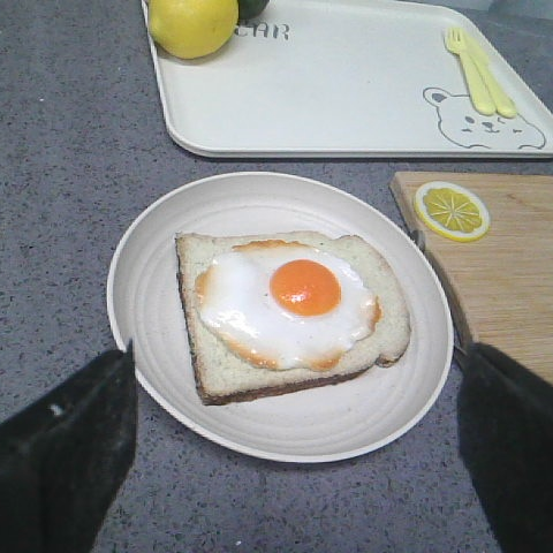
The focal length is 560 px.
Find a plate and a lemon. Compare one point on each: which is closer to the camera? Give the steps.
Plate: pixel (332, 423), depth ≈ 30.3 cm
Lemon: pixel (191, 29), depth ≈ 46.5 cm
Depths: 30.3 < 46.5
Closer: plate
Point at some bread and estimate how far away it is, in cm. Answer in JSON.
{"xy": [227, 379], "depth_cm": 29.0}
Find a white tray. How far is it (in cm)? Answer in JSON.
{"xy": [322, 77], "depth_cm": 54.5}
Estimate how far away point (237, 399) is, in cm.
29.3
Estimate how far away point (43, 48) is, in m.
0.47
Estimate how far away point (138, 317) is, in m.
0.31
